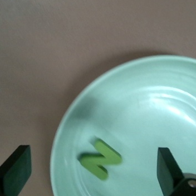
Query: How far forward of the tool tip is the pale green plate located at x=195, y=107, along the tool axis?
a) 12.2 cm
b) 7.6 cm
c) 4.8 cm
d) 19.5 cm
Result: c
Query: how much do we translate the arm in the plane normal to the approach direction to target the pale green plate located at x=195, y=107
a) left by 9.5 cm, up by 2.8 cm
b) right by 9.5 cm, up by 2.8 cm
c) right by 9.5 cm, down by 2.8 cm
d) left by 9.5 cm, down by 2.8 cm
Result: b
